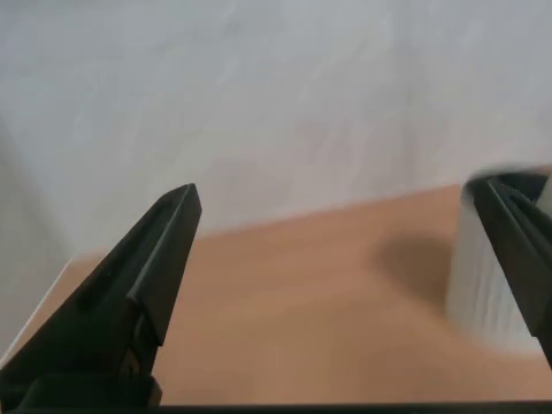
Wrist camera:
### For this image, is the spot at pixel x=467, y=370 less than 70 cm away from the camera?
Yes.

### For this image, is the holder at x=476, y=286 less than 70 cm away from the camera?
Yes.

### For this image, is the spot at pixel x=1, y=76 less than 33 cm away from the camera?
No.

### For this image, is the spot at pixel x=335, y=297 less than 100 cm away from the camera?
Yes.

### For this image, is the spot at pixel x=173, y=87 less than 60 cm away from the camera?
No.

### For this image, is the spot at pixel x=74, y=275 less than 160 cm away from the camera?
Yes.

